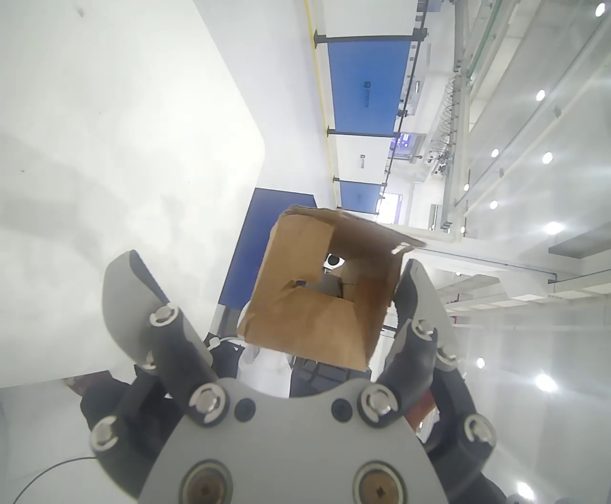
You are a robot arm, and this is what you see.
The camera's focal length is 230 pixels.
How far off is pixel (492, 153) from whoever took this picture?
Approx. 185.4 inches

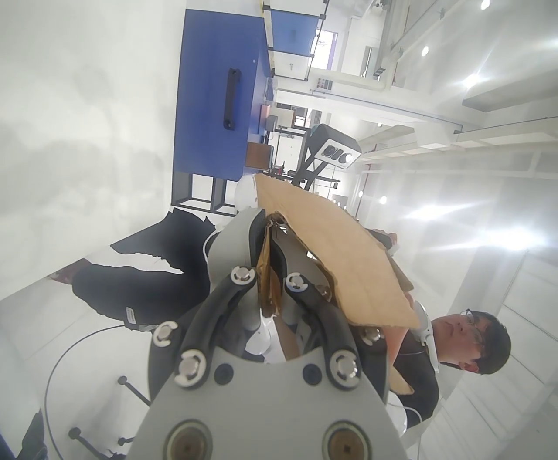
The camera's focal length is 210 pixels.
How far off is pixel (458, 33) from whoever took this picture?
Approx. 141.7 inches

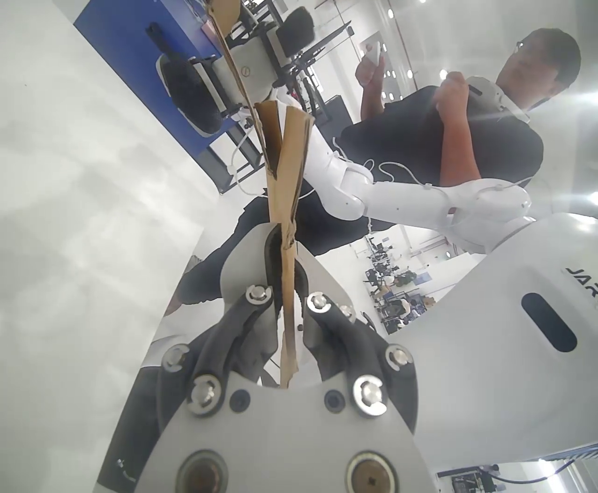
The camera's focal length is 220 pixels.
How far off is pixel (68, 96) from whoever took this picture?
Approx. 12.8 inches

